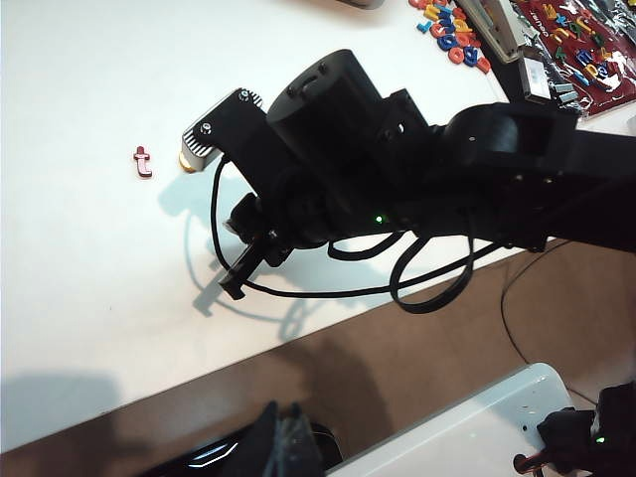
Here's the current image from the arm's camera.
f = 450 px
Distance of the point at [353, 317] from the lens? Roughly 478 mm from the viewpoint.
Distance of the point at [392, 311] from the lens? Roughly 1333 mm from the viewpoint.
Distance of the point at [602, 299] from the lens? Roughly 1635 mm from the viewpoint.
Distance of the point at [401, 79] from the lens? Roughly 615 mm from the viewpoint.
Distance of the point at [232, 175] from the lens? Roughly 481 mm from the viewpoint.
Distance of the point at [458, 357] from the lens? Roughly 1358 mm from the viewpoint.
